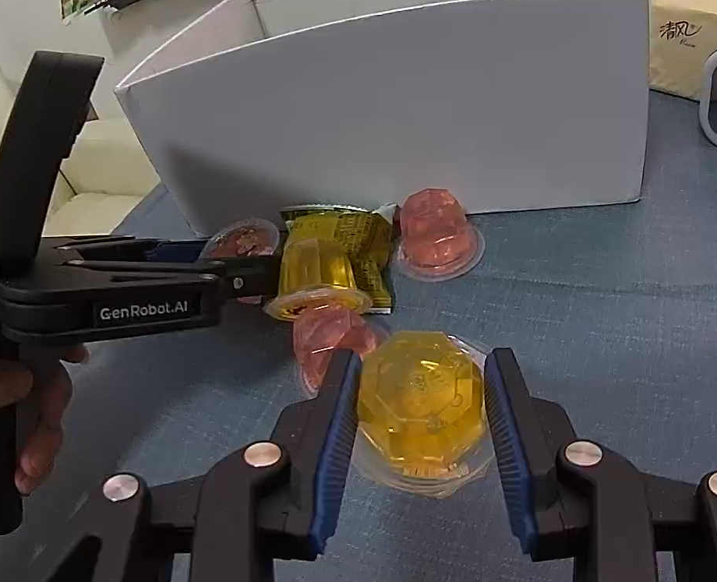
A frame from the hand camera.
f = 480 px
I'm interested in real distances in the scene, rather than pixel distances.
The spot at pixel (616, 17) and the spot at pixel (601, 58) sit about 2.1 centimeters from each other.
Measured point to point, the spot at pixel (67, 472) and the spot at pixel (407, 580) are 19.2 centimeters apart.
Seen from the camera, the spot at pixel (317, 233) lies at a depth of 24.2 centimeters.
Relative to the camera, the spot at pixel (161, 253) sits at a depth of 24.4 centimeters.
